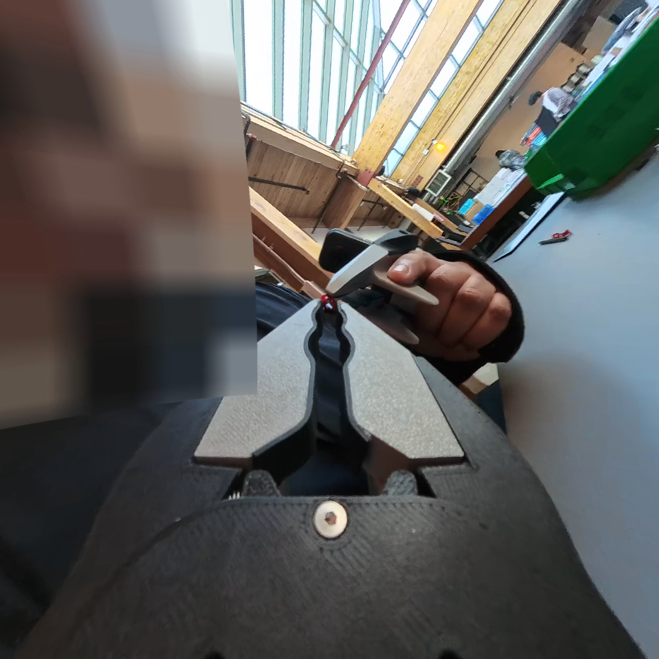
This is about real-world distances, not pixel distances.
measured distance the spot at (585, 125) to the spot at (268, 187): 416cm
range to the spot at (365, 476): 25cm
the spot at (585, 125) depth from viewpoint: 37cm
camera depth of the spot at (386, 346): 10cm
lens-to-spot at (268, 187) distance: 394cm
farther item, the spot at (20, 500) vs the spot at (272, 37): The spot at (272, 37)
